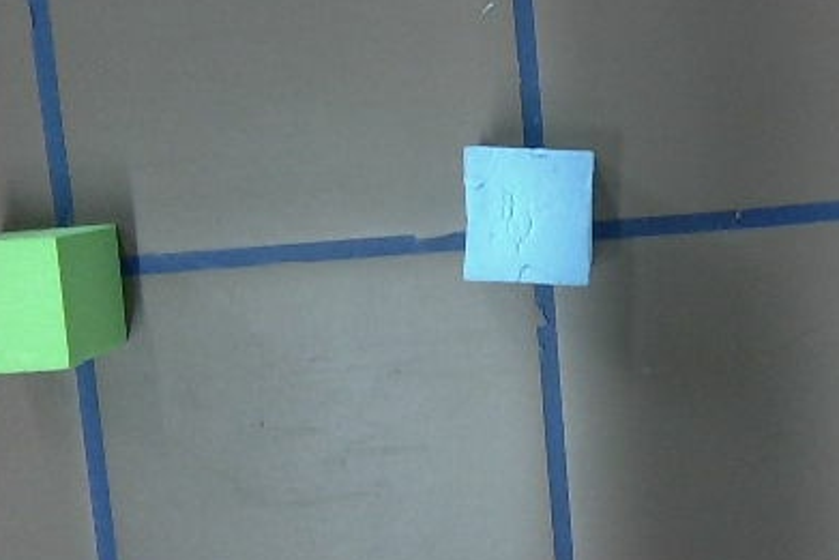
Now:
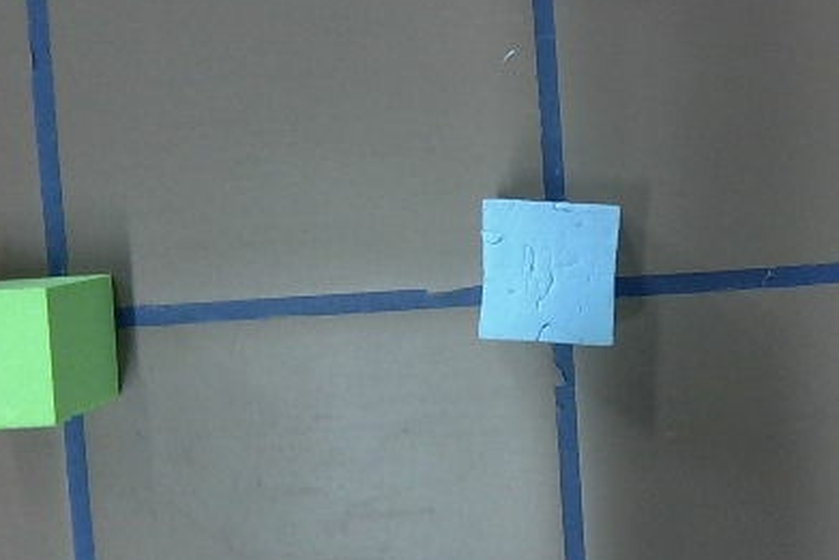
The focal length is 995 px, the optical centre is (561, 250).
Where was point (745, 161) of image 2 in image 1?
[715, 109]
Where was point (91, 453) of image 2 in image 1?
[100, 396]
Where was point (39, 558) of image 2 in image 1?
[55, 495]
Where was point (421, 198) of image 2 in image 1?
[407, 149]
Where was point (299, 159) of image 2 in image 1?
[289, 113]
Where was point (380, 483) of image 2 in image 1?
[375, 419]
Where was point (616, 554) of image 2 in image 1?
[598, 481]
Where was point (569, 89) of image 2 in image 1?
[546, 41]
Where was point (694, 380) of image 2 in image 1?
[668, 317]
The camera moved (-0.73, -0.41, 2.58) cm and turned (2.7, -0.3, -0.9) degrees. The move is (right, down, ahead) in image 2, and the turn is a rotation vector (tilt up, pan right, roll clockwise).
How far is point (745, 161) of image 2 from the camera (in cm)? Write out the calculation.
In image 1: (715, 109)
Lens distortion: small
With the camera's turn undone = (715, 109) rotated by (-2.7, 0.3, 0.9) degrees = (721, 159)
Parallax in x = 721 - 745 = -24 px
Pixels from centre = 721 - 561 = 160 px
Depth = (focal length * move right - pixels from centre * move ahead) / parallax = (995 * (-0.73) - 160 * 2.58) / (-24) = (-726.35 - 412.8) / (-24) = -1139.15 / (-24) = 47.5 cm
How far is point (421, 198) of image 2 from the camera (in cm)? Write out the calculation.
In image 1: (407, 149)
Lens distortion: small
With the camera's turn undone = (407, 149) rotated by (-2.7, 0.3, 0.9) degrees = (414, 194)
Parallax in x = 414 - 421 = -7 px, too small to triangulate
Estimated depth ≈ 47.5 cm
